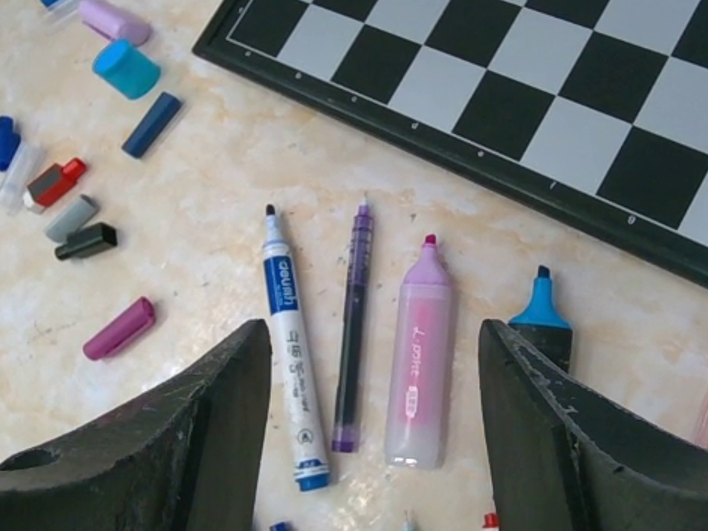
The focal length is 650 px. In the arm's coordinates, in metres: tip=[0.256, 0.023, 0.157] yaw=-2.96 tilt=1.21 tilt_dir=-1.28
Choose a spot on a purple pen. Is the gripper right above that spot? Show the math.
Purple pen: at (346, 433)
Spot straight below the gripper: (469, 398)
Offset right in the picture ≈ -0.055 m
Offset up in the picture ≈ -0.015 m
Picture right, in the arm's axes = (cos(yaw), sin(yaw)) = (cos(-2.96), sin(-2.96)) = (-0.984, -0.181)
Picture up, in the arm's axes = (-sin(yaw), cos(yaw)) = (0.181, -0.984)
Move = offset right × picture right + offset up × picture up = -0.055 × (-0.984, -0.181) + (-0.015) × (0.181, -0.984) = (0.051, 0.025) m
New position = tip + move = (0.256, 0.023) + (0.051, 0.025) = (0.307, 0.048) m
Length of the move = √(0.051² + 0.025²) = 0.057 m
Lined up (within 0.02 m)? 0.057 ≥ 0.02, so no
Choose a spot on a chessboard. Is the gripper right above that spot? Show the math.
Chessboard: at (638, 45)
Spot straight below the gripper: (469, 398)
Offset right in the picture ≈ 0.084 m
Offset up in the picture ≈ 0.148 m
Picture right, in the arm's axes = (cos(yaw), sin(yaw)) = (cos(-2.96), sin(-2.96)) = (-0.984, -0.181)
Picture up, in the arm's axes = (-sin(yaw), cos(yaw)) = (0.181, -0.984)
Move = offset right × picture right + offset up × picture up = 0.084 × (-0.984, -0.181) + 0.148 × (0.181, -0.984) = (-0.056, -0.161) m
New position = tip + move = (0.256, 0.023) + (-0.056, -0.161) = (0.200, -0.138) m
Length of the move = √((-0.056)² + (-0.161)²) = 0.170 m
Lined up (within 0.02 m)? 0.170 ≥ 0.02, so no
